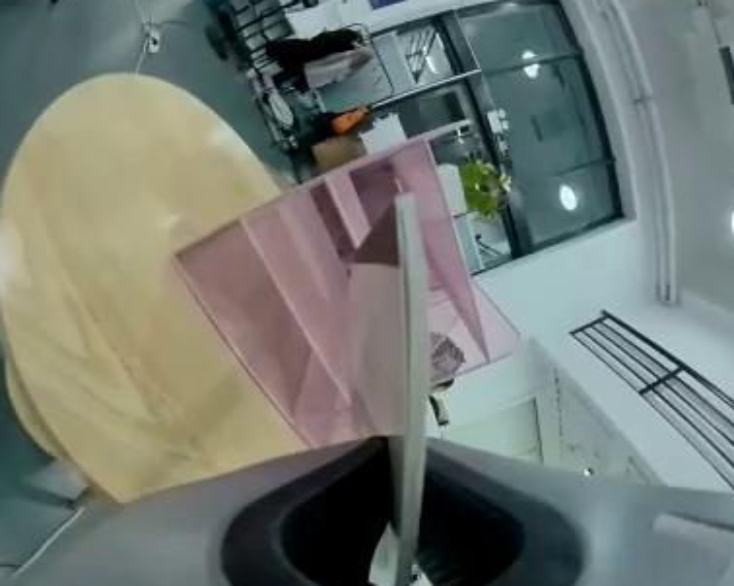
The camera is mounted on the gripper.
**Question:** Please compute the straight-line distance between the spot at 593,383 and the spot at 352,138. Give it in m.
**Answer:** 4.191 m

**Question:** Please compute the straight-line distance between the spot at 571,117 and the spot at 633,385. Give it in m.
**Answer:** 3.649 m

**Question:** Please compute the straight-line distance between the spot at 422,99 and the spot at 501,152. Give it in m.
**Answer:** 1.225 m

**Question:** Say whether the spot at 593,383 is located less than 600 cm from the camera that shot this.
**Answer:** Yes

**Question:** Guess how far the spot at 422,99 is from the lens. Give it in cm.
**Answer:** 327.3 cm

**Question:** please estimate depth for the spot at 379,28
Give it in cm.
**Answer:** 286.7 cm

